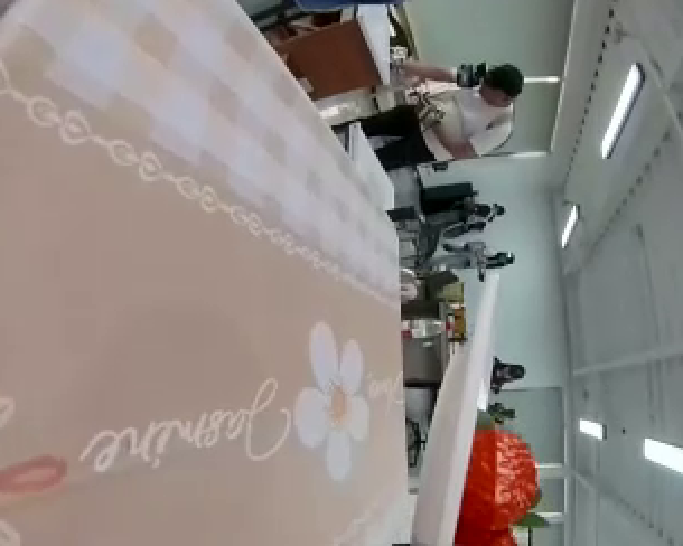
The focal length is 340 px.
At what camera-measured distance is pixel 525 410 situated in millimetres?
3997

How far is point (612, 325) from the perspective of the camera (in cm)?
342.0

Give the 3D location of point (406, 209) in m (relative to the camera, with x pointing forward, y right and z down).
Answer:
(1.036, 0.188, -0.195)

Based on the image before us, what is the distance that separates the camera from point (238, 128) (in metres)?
0.29

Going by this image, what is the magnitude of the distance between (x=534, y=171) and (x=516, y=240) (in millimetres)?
1162

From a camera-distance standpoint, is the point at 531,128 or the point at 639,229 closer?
the point at 639,229

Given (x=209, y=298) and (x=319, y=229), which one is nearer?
(x=209, y=298)

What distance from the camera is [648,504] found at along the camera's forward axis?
203.1 centimetres

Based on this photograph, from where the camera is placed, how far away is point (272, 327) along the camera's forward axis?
0.29 meters

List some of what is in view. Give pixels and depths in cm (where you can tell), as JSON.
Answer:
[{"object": "strawberries", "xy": [491, 486], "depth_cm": 8.6}, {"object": "plate", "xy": [446, 424]}]

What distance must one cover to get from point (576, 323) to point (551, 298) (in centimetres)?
51.3

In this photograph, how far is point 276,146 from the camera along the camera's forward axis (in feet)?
1.13

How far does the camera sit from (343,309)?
1.394ft

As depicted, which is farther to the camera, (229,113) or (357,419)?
(357,419)

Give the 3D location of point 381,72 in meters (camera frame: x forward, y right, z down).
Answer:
(1.671, 0.159, -1.000)

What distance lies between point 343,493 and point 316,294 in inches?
8.97

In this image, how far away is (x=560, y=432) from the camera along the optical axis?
3.73 meters
